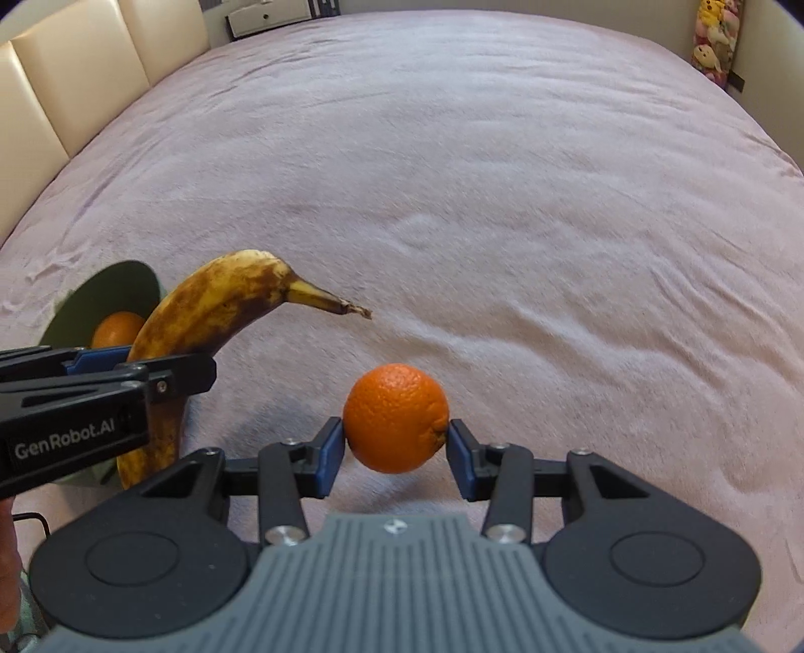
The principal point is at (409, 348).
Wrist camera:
Where is the brown-spotted banana located with respect to the camera? Answer as x, y, z in cm, with axes x right, y down, z forward.
Answer:
(-7.2, -2.4, 15.9)
